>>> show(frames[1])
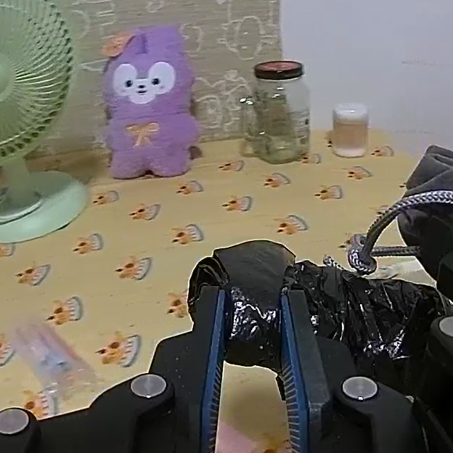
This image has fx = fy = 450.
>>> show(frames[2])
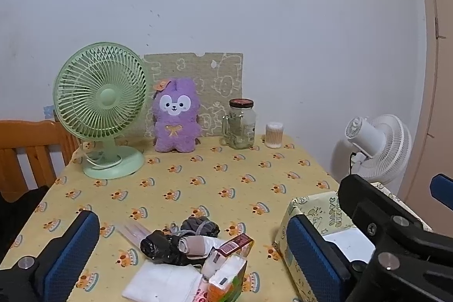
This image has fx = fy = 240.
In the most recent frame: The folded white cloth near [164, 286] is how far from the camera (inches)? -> Roughly 10.3 inches.
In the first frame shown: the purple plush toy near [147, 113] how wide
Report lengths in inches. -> Best guess: 5.0 inches.
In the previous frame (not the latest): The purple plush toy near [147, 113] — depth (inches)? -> It's about 24.0 inches away.
